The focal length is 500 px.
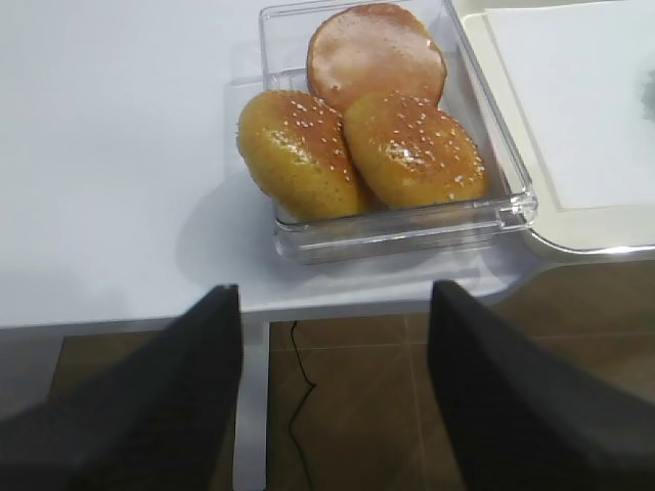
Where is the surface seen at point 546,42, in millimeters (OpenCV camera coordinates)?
(174, -144, 405)

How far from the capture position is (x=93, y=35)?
44.8 centimetres

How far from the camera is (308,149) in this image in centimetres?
25.7

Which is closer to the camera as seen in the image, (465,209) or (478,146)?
(465,209)

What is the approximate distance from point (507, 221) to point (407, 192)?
0.05 meters

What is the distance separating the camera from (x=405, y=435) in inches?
37.68

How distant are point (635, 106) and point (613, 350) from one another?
33.24 inches

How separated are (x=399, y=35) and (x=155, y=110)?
191 mm

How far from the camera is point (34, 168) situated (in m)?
0.36

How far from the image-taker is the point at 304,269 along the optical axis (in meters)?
0.29

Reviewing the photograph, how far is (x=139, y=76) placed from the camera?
1.349 ft

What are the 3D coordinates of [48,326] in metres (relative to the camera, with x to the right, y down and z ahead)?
(-0.157, 0.058, 0.283)

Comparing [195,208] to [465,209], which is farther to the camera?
[195,208]

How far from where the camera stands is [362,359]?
105.2cm

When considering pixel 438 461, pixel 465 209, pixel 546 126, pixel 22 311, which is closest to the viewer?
pixel 465 209

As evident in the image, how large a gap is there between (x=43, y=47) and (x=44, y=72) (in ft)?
0.12

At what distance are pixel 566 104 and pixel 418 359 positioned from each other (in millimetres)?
780

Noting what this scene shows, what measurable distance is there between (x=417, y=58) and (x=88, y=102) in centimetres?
25.4

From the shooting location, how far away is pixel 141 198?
13.13 inches

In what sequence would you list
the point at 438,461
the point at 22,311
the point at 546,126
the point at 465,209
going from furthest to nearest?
the point at 438,461 > the point at 546,126 > the point at 22,311 > the point at 465,209

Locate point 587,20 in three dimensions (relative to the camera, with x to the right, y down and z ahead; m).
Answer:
(0.214, -0.167, 0.418)

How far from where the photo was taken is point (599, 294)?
3.643 feet

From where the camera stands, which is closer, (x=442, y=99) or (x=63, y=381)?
(x=442, y=99)
